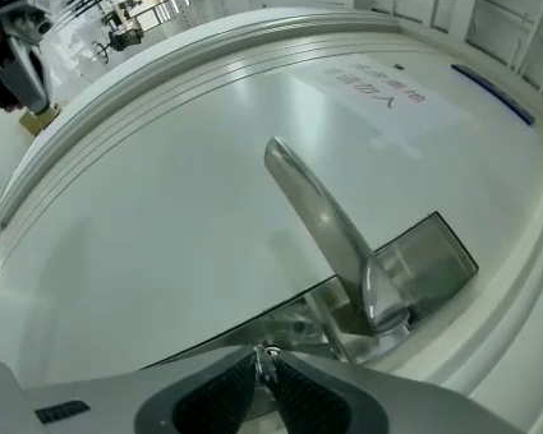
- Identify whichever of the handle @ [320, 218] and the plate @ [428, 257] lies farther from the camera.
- The plate
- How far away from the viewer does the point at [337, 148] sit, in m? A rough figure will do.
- 0.22 meters
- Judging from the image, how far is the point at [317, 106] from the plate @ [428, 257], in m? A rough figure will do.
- 0.26 meters
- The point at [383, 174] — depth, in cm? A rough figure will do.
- 20 centimeters
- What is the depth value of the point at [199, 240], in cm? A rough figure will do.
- 18 centimeters
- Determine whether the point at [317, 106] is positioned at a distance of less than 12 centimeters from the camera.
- No
